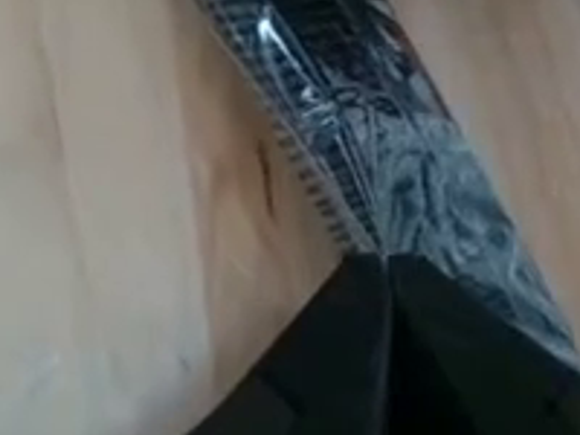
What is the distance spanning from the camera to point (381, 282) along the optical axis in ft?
0.32

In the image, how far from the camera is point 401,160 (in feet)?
0.40

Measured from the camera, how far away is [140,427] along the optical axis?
10.3 cm

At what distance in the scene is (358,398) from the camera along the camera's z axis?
0.234ft

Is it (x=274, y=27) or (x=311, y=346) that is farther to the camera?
(x=274, y=27)

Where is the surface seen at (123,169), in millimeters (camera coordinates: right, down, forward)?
(-20, -6, 112)

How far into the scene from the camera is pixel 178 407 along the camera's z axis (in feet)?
0.34

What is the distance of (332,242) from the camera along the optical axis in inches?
4.72

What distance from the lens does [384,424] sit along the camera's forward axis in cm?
7.1

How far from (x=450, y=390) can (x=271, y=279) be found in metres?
0.04

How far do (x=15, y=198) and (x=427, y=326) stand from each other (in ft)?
0.16

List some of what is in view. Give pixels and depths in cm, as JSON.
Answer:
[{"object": "black comb", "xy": [297, 42], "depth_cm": 12.2}]

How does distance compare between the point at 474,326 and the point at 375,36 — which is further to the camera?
the point at 375,36

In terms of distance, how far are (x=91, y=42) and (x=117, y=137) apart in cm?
1.3

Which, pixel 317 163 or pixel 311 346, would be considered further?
pixel 317 163

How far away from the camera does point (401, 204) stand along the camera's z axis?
0.390ft

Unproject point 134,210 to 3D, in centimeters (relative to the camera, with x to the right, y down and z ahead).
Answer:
(-1.8, -0.1, 11.1)
